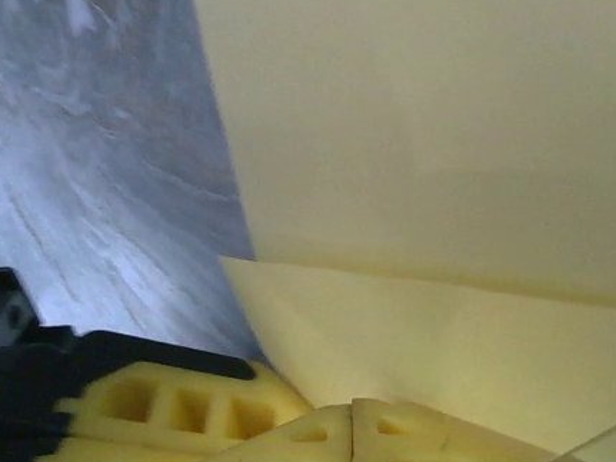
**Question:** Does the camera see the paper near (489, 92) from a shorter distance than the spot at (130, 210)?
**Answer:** yes

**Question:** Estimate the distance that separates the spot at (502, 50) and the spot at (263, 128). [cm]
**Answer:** 5.7 cm

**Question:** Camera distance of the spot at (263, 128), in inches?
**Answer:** 4.5 in

